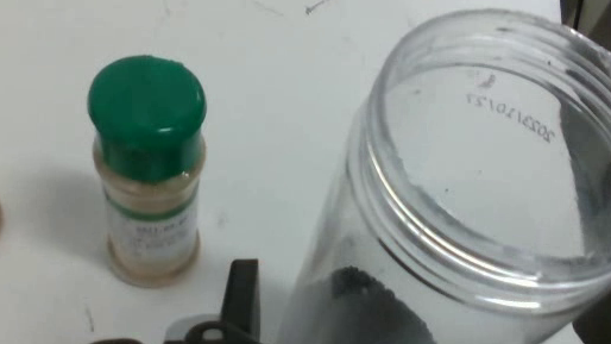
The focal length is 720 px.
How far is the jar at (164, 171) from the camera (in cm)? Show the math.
Actual size: about 3.4 cm
Edge pixels: (98, 171), (201, 171)
Apparent size = 201 - 98 = 103 px
Depth = focal length * actual size / apparent size = 720 * 3.4 / 103 = 23.8 cm
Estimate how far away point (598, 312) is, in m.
0.157
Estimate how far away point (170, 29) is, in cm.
37.3
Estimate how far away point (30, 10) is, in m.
0.366
